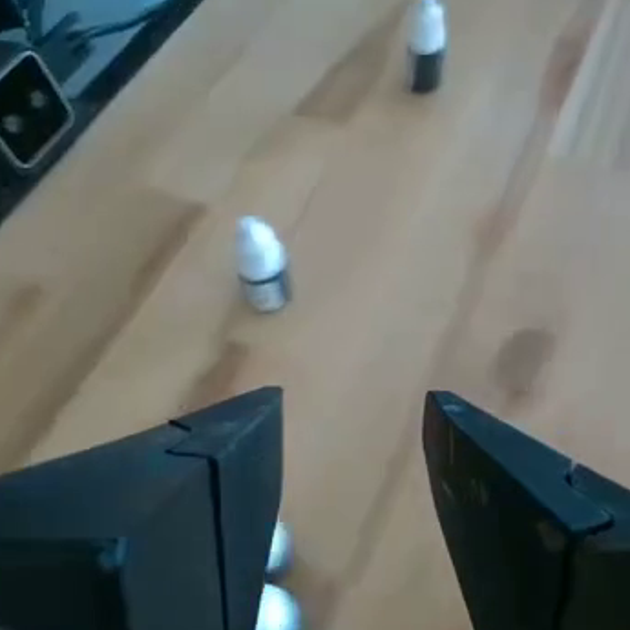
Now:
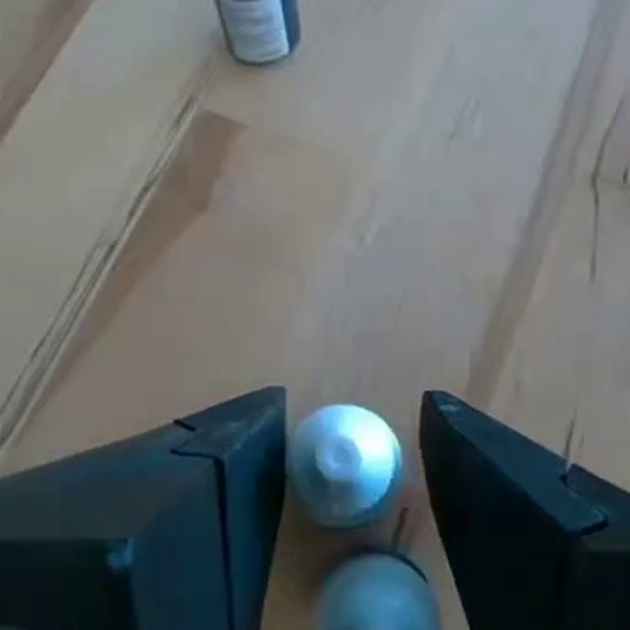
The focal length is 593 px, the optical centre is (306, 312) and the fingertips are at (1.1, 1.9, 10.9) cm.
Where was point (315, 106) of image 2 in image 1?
[296, 339]
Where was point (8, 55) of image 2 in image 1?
[112, 301]
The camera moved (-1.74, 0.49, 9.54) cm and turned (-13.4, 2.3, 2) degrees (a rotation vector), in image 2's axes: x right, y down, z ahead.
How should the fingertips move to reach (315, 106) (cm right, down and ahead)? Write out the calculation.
In image 1: (296, 339)
Lens distortion: small
Corrected for the turn = (296, 339) rotated by (13.4, -2.3, -2) degrees = (270, 200)
Disparity in y = 200 - 106 = 94 px
Pixels from centre = 200 - 312 = -112 px
Depth = (focal length × move down - pixels from centre × move ahead) / disparity = (593 × 0.49 - (-112) × 9.54) / 94 = (290.57 - (-1068.48)) / 94 = 1359.05 / 94 = 14.5 cm
Right of the camera = (x - centre x) × depth / focal length = (315 - 306) × 14.5 / 593 = 0.2 cm
Down from the camera = (y - centre y) × depth / focal length = (106 - 312) × 14.5 / 593 = -5.0 cm
Offset = (right, down, depth) - fingertips = (0.2, -5.0, 14.5) - (1.1, 1.9, 10.9) = (-0.9, -6.9, 3.6) cm
Between the fingers? no
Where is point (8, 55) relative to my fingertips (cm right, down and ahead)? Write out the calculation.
In image 1: (112, 301)
Lens distortion: small
Corrected for the turn = (112, 301) rotated by (13.4, -2.3, -2) degrees = (76, 166)
Disparity in y = 166 - 55 = 111 px
Pixels from centre = 166 - 312 = -146 px
Depth = (focal length × move down - pixels from centre × move ahead) / disparity = (593 × 0.49 - (-146) × 9.54) / 111 = (290.57 - (-1392.84)) / 111 = 1683.41 / 111 = 15.2 cm
Right of the camera = (x - centre x) × depth / focal length = (8 - 306) × 15.2 / 593 = -7.6 cm
Down from the camera = (y - centre y) × depth / focal length = (55 - 312) × 15.2 / 593 = -6.6 cm
Offset = (right, down, depth) - fingertips = (-7.6, -6.6, 15.2) - (1.1, 1.9, 10.9) = (-8.7, -8.5, 4.3) cm
Between the fingers? no
